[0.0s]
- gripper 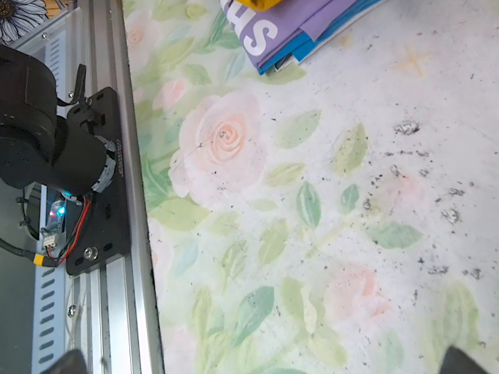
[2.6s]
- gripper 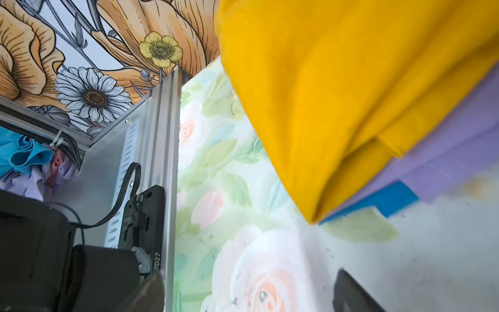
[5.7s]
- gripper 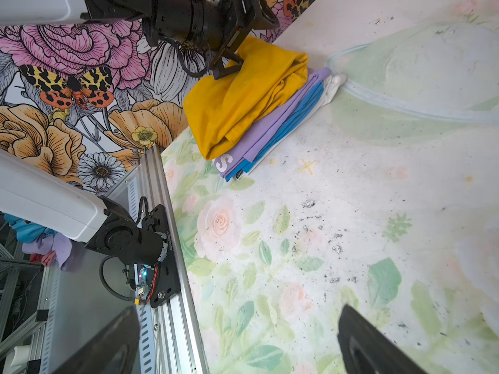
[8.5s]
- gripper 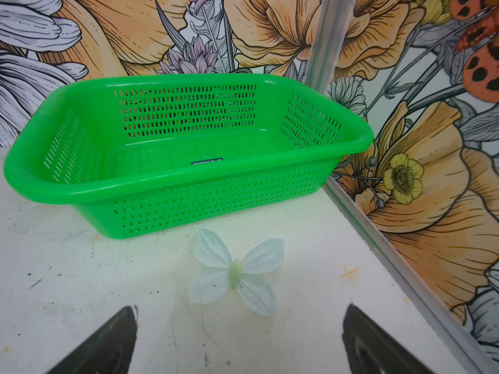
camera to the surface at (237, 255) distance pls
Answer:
9.0 in
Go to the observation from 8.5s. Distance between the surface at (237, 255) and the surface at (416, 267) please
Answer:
9.9 in
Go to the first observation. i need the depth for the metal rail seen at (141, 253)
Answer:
13.3 in
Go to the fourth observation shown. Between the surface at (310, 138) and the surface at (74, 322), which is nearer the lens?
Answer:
the surface at (74, 322)
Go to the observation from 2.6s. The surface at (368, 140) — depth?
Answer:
4.1 in
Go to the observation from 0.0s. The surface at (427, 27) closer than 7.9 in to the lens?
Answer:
no
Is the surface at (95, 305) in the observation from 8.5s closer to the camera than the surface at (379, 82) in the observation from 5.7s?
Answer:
yes
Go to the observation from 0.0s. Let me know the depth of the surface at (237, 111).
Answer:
13.6 in
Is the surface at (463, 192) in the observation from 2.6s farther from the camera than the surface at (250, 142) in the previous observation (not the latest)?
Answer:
no
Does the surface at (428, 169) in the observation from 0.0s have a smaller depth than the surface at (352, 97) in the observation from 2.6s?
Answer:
no
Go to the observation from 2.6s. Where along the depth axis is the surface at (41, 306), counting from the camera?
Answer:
4.9 in
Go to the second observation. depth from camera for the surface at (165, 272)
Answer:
8.5 in
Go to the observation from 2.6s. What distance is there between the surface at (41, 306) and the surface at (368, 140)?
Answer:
7.8 in
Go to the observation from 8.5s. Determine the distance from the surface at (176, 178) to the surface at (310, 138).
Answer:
10.1 in
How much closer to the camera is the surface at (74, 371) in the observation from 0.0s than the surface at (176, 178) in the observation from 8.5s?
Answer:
3.1 in
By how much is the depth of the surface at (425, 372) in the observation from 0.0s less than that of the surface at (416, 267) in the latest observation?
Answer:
2.9 in
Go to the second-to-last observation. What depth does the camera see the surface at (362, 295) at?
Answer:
9.5 in
